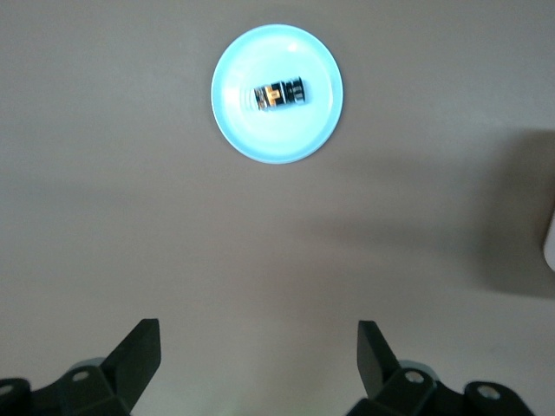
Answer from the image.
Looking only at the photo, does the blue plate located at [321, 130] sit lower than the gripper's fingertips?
No.

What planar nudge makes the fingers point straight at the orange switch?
Move 9 millimetres right and 195 millimetres up.

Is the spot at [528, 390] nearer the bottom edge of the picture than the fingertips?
Yes.

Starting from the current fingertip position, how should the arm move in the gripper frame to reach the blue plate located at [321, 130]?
Estimate: 69 millimetres right, 151 millimetres up and 338 millimetres forward.

